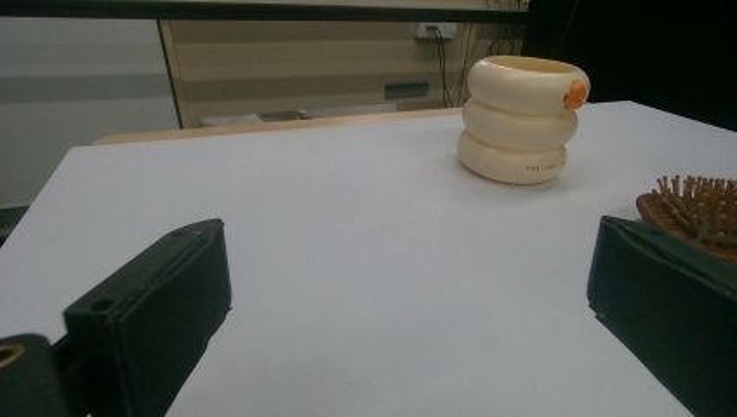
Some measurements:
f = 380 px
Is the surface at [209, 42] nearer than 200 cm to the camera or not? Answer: yep
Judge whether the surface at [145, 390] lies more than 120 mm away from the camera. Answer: nope
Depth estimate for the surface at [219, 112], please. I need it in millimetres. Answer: 1402 mm
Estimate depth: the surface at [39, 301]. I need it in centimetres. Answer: 19.4 cm
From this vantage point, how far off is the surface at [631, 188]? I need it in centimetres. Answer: 35.0 cm
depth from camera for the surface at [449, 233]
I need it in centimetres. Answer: 27.0 cm
